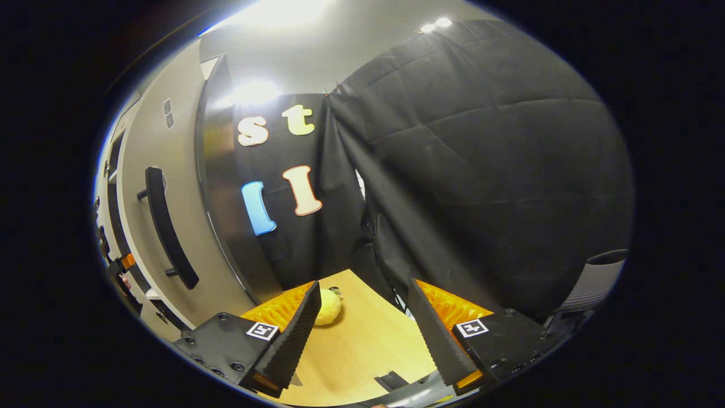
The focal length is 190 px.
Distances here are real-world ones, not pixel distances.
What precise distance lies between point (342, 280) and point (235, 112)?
133.2 cm

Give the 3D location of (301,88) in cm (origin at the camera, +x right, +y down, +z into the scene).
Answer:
(-49.1, -109.3, 108.0)

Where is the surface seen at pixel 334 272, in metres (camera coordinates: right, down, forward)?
(-0.181, 0.464, 1.073)

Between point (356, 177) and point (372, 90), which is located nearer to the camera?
point (372, 90)

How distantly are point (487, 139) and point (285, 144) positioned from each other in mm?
1055

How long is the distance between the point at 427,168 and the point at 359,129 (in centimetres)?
51.7

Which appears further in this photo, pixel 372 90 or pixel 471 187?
pixel 372 90

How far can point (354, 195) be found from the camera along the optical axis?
1.10 m

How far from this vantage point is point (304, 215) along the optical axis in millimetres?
999

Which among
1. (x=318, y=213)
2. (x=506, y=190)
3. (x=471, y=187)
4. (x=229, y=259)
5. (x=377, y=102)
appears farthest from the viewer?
(x=318, y=213)

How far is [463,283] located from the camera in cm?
64.6

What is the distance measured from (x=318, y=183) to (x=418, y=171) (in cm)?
62.4

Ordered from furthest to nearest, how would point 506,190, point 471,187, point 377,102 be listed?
point 377,102 → point 471,187 → point 506,190

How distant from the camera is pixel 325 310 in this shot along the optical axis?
1.683 feet

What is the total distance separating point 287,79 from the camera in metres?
1.02

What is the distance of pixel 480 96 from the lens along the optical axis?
39.6 centimetres

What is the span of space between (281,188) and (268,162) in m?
0.20

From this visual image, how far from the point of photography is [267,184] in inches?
35.56

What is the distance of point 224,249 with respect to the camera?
27.4 centimetres

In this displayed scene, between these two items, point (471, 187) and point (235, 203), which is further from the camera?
point (471, 187)

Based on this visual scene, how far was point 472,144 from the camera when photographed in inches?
19.56

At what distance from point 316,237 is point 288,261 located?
9.27 inches

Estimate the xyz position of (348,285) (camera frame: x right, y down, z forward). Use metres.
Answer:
(-0.067, 0.406, 0.771)
